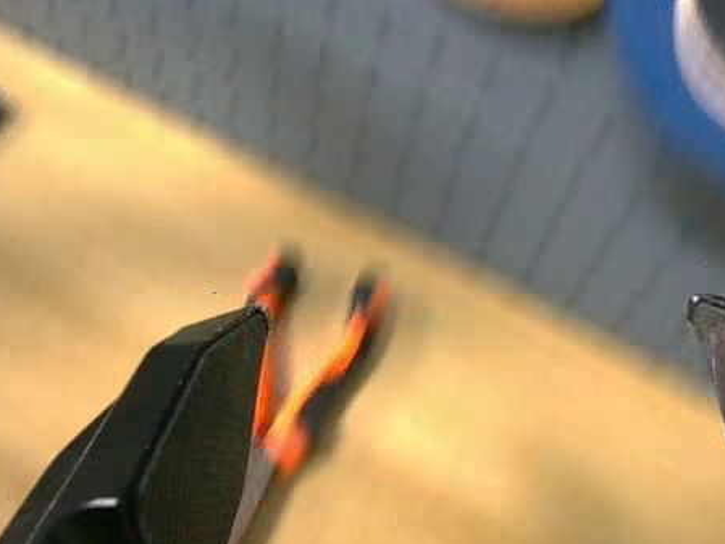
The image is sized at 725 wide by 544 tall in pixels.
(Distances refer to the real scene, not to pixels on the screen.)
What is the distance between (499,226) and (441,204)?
2.9cm

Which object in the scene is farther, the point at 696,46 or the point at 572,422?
the point at 572,422

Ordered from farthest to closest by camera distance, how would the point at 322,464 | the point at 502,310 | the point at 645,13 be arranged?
the point at 502,310, the point at 322,464, the point at 645,13

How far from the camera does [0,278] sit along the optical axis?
0.841 feet

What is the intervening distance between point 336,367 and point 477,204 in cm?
9.8

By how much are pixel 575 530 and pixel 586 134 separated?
5.71 inches

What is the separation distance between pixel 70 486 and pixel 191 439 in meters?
0.014

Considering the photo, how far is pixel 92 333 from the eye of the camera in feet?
0.804

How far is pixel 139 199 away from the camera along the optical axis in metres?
0.288

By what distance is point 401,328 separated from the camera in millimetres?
259

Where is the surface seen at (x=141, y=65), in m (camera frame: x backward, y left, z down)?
(-0.332, 0.112, -0.106)

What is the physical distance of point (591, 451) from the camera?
0.778 feet

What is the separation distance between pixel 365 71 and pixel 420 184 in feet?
0.184

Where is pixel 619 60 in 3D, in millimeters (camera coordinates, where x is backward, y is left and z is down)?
(-208, -88, -72)

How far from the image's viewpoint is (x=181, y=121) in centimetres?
31.9

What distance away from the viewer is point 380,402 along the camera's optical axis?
23.8cm

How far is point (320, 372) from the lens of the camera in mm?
244

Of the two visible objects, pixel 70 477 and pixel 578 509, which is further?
pixel 578 509

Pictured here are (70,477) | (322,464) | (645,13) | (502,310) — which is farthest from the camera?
(502,310)

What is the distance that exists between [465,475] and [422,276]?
0.088 m

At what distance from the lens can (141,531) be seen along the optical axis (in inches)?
2.48

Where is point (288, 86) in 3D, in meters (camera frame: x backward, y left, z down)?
(-0.296, 0.034, -0.086)

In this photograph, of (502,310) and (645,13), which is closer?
(645,13)
